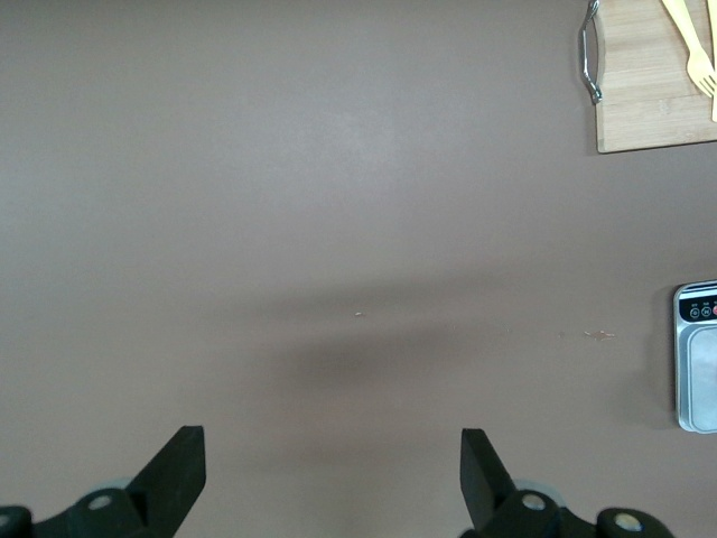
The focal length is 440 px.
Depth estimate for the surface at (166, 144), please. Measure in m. 0.532
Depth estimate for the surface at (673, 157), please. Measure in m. 0.537
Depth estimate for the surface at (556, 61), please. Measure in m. 0.519
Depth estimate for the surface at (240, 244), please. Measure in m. 0.552
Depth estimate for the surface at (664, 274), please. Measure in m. 0.561
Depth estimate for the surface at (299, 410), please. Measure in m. 0.589
